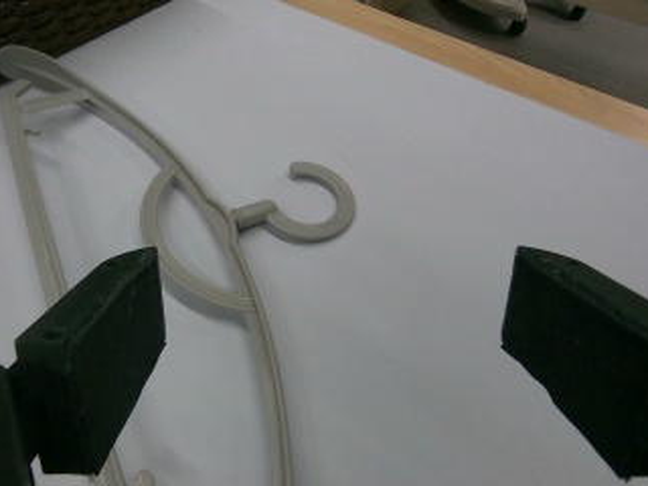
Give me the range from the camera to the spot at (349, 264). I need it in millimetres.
263 millimetres, roughly.
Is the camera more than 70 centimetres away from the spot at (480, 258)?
no
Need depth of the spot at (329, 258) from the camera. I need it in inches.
About 10.4 inches from the camera.
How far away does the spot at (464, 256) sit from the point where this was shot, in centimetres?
The depth is 27.7 centimetres.
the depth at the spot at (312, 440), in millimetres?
That's 202 millimetres.
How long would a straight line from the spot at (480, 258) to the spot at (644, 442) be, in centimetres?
Looks like 21.3 centimetres.
